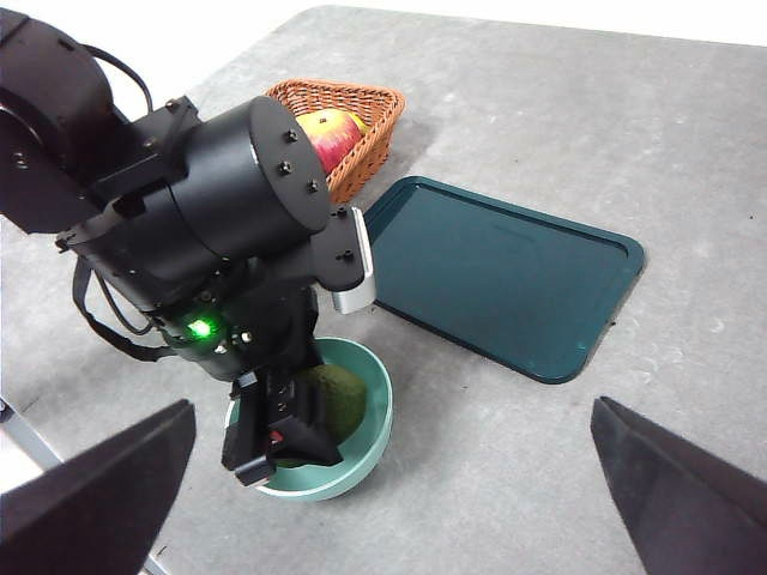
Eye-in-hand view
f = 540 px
<question>Exercise: find the lateral displacement from the fingertips to the dark tray at <520, 284>. No need to be exact. Say it as you would aloud.</question>
<answer>right by eleven centimetres</answer>
<question>How far am I from the teal bowl at <307, 482>, measured at the fingertips? No need to be exact. Say it as you would aloud.</question>
<answer>twenty-seven centimetres</answer>
<question>In gripper-forward terms, how far away is the dark tray at <520, 284> from the tips? No need to be exact. Say it as you would aloud.</question>
<answer>thirty-four centimetres</answer>
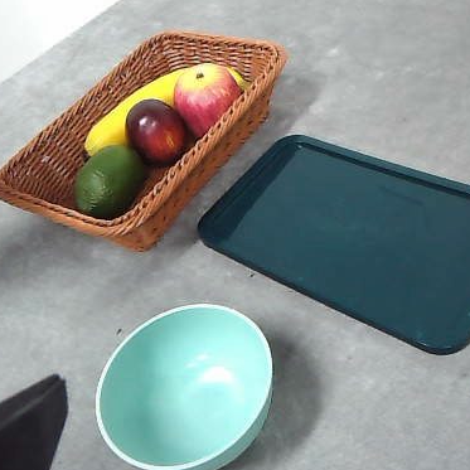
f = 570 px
<question>Exercise: find the lateral displacement from the fingertips to the teal bowl at <184, 386>. No need to be exact. Say it as you would aloud.</question>
<answer>left by seven centimetres</answer>
<question>How far am I from the dark tray at <406, 250>, measured at the fingertips? No need to be exact. Say it as you would aloud.</question>
<answer>thirty-seven centimetres</answer>
<question>In gripper-forward terms, how far away is the teal bowl at <184, 386> from the tips? No need to be exact. Say it as you would aloud.</question>
<answer>twenty-six centimetres</answer>
